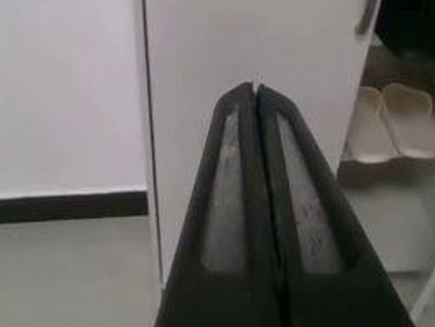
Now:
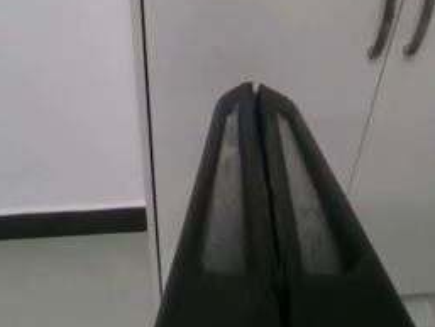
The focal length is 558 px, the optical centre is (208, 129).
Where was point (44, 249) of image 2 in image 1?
[48, 232]
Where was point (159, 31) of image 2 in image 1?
[159, 7]
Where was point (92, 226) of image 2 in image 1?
[94, 209]
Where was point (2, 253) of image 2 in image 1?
[7, 236]
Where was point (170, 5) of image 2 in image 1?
out of view
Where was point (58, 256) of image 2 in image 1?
[61, 239]
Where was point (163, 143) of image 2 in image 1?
[162, 116]
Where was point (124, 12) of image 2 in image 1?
out of view
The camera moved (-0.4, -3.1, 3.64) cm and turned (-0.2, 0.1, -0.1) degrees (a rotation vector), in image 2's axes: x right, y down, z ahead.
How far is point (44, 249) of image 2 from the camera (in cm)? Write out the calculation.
In image 1: (48, 232)
Lens distortion: small
With the camera's turn undone = (48, 232) rotated by (0.2, -0.1, 0.1) degrees = (47, 230)
Disparity in y = 230 − 249 = -19 px
Pixels from centre = 230 − 129 = 101 px
Depth = (focal length × move down − pixels from centre × move ahead) ÷ disparity = (558 × (-3.1) − 101 × 3.64) ÷ (-19) = (-1729.8 − 367.64) ÷ (-19) = -2097.44 ÷ (-19) = 110.4 cm
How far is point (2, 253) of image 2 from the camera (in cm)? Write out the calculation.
In image 1: (7, 236)
Lens distortion: small
With the camera's turn undone = (7, 236) rotated by (0.2, -0.1, 0.1) degrees = (6, 234)
Disparity in y = 234 − 253 = -19 px
Pixels from centre = 234 − 129 = 105 px
Depth = (focal length × move down − pixels from centre × move ahead) ÷ disparity = (558 × (-3.1) − 105 × 3.64) ÷ (-19) = (-1729.8 − 382.2) ÷ (-19) = -2112 ÷ (-19) = 111.2 cm
